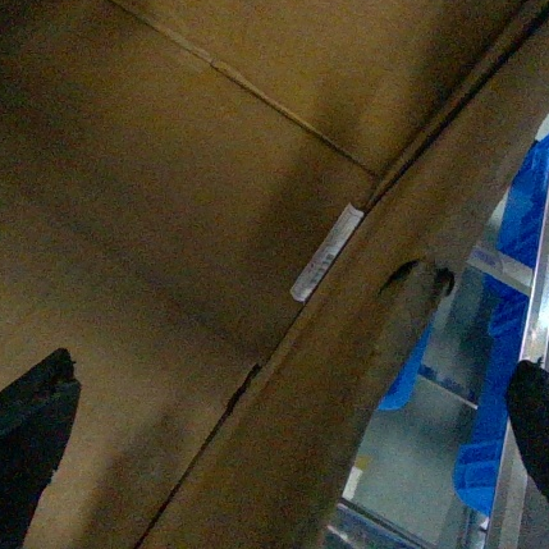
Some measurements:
To line the gripper up with the shelf rail located at (543, 294), it needs to move 22.0 cm right.
The forward offset of the shelf rail located at (543, 294) from the gripper's fingertips along the gripper's axis is 25.5 cm.
